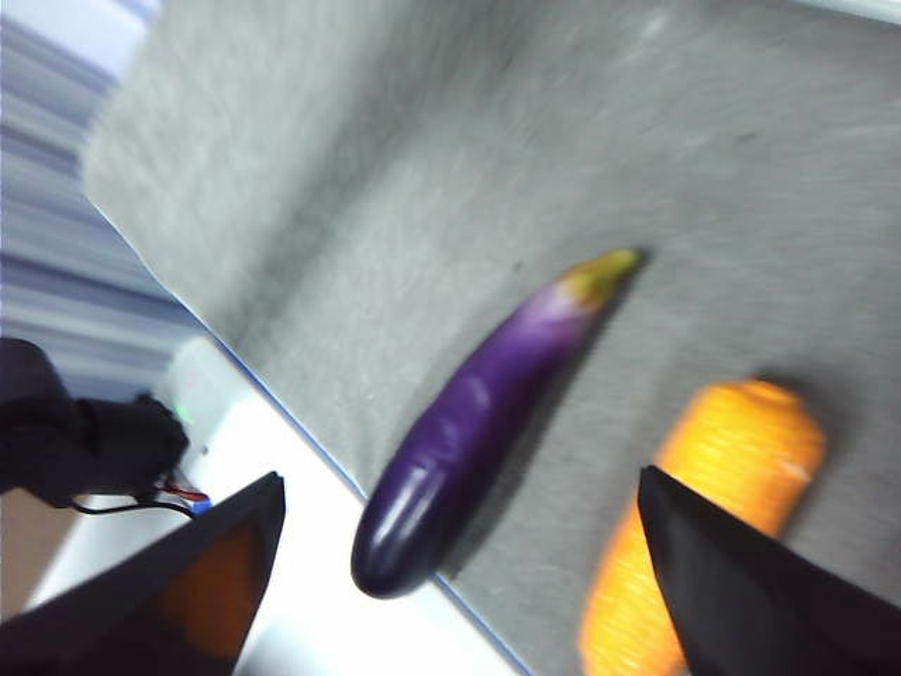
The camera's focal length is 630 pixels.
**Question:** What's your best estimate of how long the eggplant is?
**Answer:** ~0.181 m.

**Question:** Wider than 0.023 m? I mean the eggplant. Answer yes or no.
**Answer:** Yes.

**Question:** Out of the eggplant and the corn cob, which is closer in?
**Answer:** The corn cob.

